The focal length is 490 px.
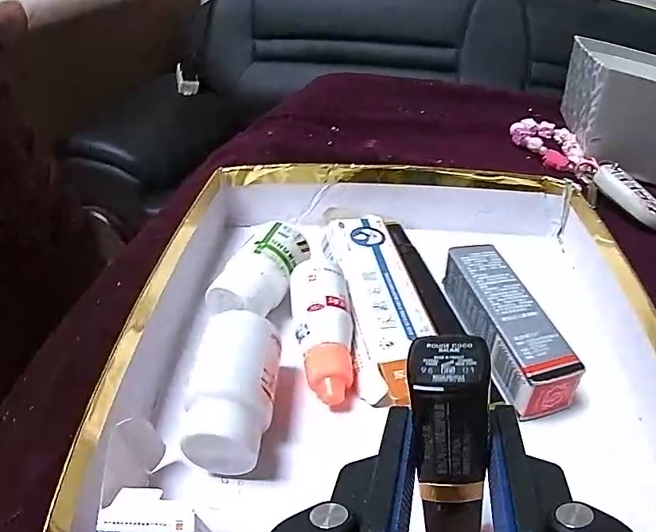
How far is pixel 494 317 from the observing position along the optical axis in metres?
0.203

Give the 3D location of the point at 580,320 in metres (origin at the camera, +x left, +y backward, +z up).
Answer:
(-0.135, -0.235, -0.029)

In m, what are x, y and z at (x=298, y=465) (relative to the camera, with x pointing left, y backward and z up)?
(0.014, -0.180, -0.077)

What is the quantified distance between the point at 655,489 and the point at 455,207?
0.202 metres

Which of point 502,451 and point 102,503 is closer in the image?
point 502,451

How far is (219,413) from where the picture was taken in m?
0.165

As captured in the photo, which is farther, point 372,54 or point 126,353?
point 372,54

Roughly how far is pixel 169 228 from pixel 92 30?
1.119 m

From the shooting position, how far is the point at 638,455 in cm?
16.6

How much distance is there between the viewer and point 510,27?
46.69 inches

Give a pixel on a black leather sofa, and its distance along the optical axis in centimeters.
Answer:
(443, 31), 123.2 centimeters

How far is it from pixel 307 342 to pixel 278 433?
4.1 centimetres

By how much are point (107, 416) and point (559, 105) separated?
1.901ft

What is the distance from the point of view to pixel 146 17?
1284 mm

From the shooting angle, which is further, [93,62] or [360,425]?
[93,62]

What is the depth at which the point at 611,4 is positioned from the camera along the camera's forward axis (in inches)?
45.93

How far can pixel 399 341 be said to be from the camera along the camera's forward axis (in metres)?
0.207

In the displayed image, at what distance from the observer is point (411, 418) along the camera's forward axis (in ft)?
0.353
